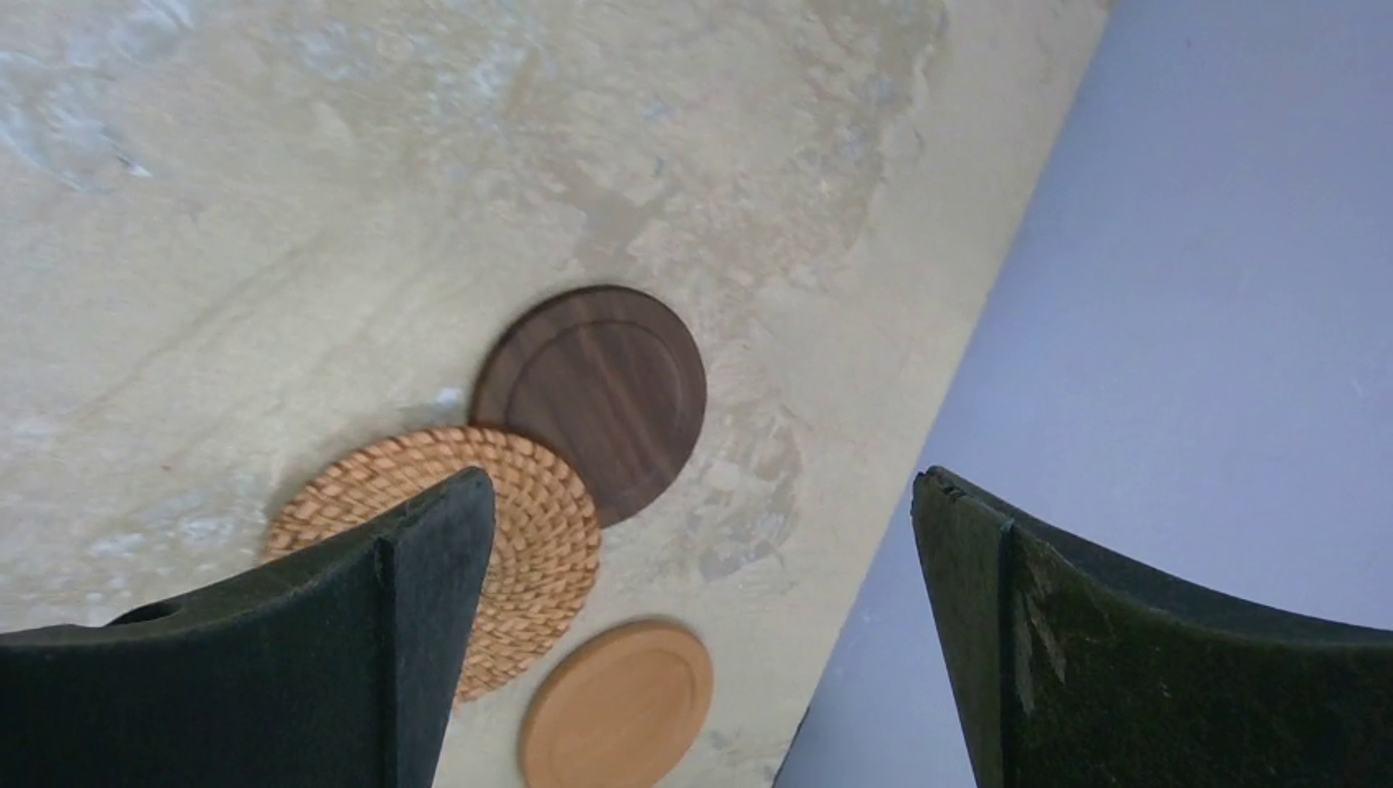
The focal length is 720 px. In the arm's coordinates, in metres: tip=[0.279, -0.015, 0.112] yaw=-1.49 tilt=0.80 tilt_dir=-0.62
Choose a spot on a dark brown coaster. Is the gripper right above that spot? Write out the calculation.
Dark brown coaster: pixel (592, 378)
Spot straight below the gripper: (530, 369)
Offset right in the picture ≈ 0.022 m
Offset up in the picture ≈ -0.007 m
Picture right, in the arm's axes = (cos(yaw), sin(yaw)) = (cos(-1.49), sin(-1.49)) = (0.081, -0.997)
Picture up, in the arm's axes = (-sin(yaw), cos(yaw)) = (0.997, 0.081)
Move = offset right × picture right + offset up × picture up = 0.022 × (0.081, -0.997) + (-0.007) × (0.997, 0.081) = (-0.005, -0.023) m
New position = tip + move = (0.279, -0.015) + (-0.005, -0.023) = (0.274, -0.038) m
Length of the move = √((-0.005)² + (-0.023)²) = 0.024 m
Lined up (within 0.02 m)? 0.024 ≥ 0.02, so no
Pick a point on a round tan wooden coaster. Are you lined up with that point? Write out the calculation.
Round tan wooden coaster: pixel (616, 713)
Spot straight below the gripper: (530, 369)
Offset right in the picture ≈ 0.027 m
Offset up in the picture ≈ -0.155 m
Picture right, in the arm's axes = (cos(yaw), sin(yaw)) = (cos(-1.49), sin(-1.49)) = (0.081, -0.997)
Picture up, in the arm's axes = (-sin(yaw), cos(yaw)) = (0.997, 0.081)
Move = offset right × picture right + offset up × picture up = 0.027 × (0.081, -0.997) + (-0.155) × (0.997, 0.081) = (-0.152, -0.039) m
New position = tip + move = (0.279, -0.015) + (-0.152, -0.039) = (0.127, -0.054) m
Length of the move = √((-0.152)² + (-0.039)²) = 0.157 m
Lined up (within 0.02 m)? 0.157 ≥ 0.02, so no
